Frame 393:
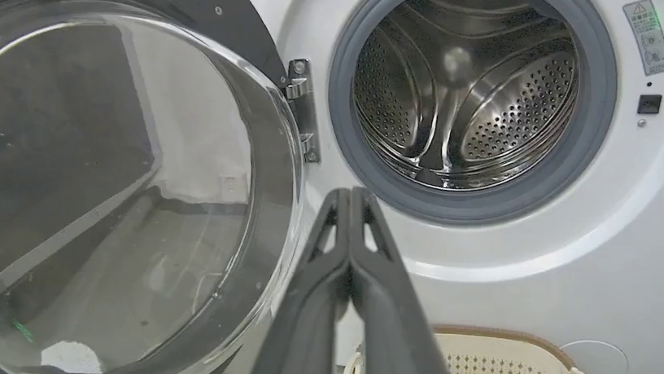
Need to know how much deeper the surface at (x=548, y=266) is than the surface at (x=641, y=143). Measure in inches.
3.1 inches.
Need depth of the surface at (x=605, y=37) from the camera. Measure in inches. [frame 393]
15.5 inches.
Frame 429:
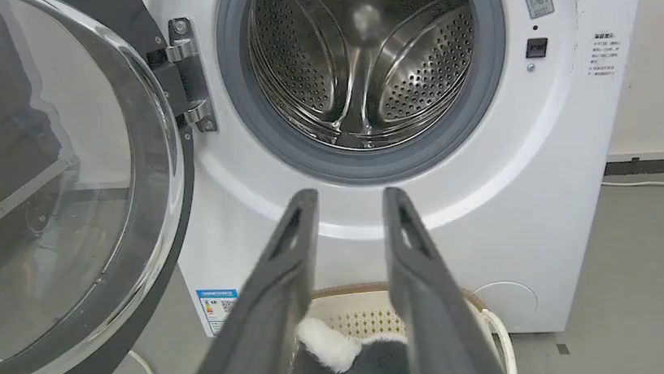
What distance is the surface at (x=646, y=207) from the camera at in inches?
35.1 inches.
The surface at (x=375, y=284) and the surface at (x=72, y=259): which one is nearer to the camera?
The surface at (x=72, y=259).
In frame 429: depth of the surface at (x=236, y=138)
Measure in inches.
21.0 inches.
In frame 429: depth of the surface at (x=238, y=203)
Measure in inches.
22.0 inches.
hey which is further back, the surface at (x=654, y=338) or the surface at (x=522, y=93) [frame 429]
The surface at (x=654, y=338).
